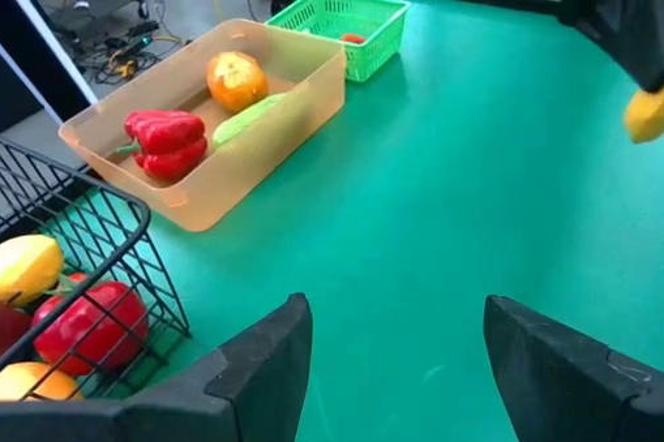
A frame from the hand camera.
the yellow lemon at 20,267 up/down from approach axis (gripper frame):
3.2 inches down
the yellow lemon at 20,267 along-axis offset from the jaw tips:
8.4 inches
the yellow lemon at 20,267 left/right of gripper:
left
